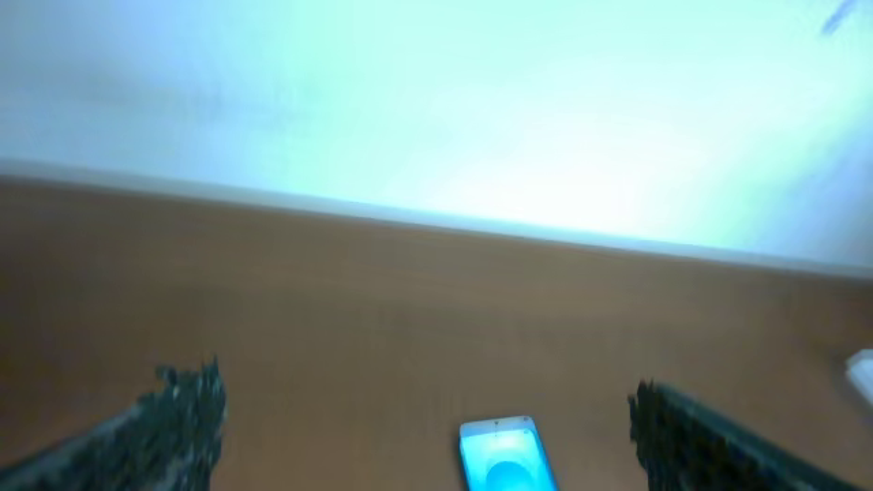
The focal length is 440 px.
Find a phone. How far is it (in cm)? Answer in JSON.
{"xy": [505, 458], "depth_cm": 37.8}
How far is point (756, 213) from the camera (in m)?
0.629
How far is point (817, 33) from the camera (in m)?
0.464
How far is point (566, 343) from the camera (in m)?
0.495
